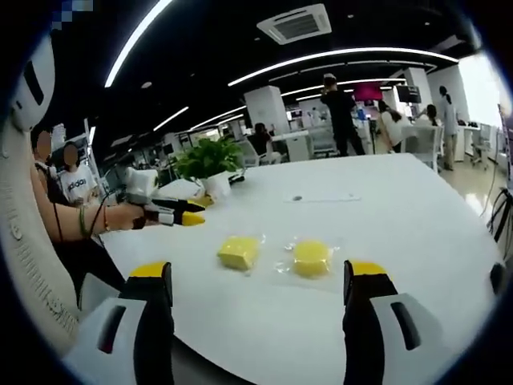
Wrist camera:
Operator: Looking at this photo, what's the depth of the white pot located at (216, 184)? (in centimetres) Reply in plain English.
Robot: The white pot located at (216, 184) appears at a camera distance of 86.2 cm.
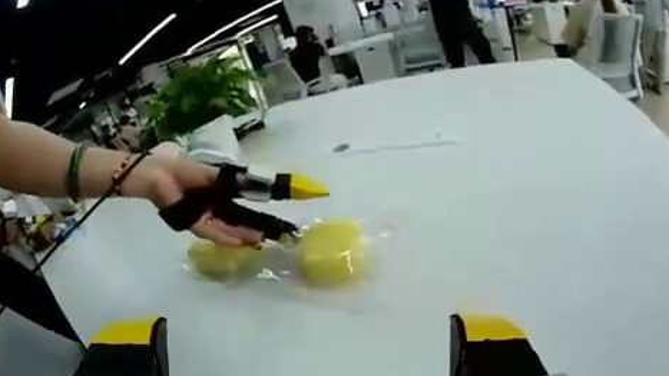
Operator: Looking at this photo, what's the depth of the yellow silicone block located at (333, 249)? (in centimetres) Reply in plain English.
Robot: The yellow silicone block located at (333, 249) appears at a camera distance of 32.2 cm.
